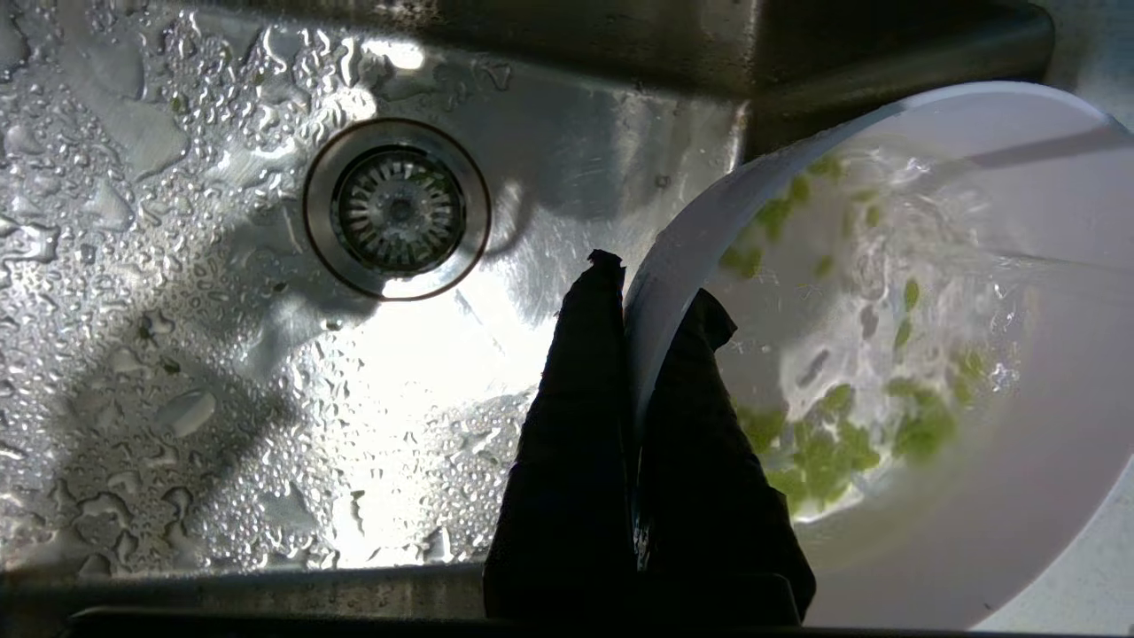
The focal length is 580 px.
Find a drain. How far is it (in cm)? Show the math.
Position in the image: (395, 198)
Opposite edges: (305, 213), (487, 206)
Size in the image = sqrt((487 - 305)**2 + (213 - 206)**2) = 182 px
Actual size ~ 11.9 cm
Distance = focal length * actual size / size in the image = 580 * 11.9 / 182 = 37.9 cm
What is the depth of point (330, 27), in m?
0.342
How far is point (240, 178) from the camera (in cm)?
35.2
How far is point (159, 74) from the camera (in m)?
0.325
